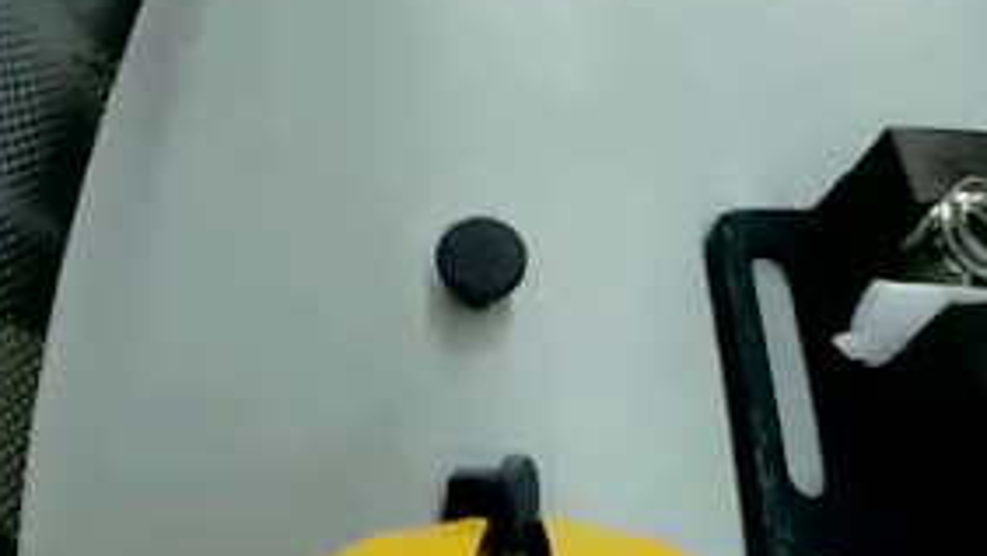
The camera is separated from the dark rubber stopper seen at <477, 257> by 15cm.
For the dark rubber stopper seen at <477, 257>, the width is 2cm.
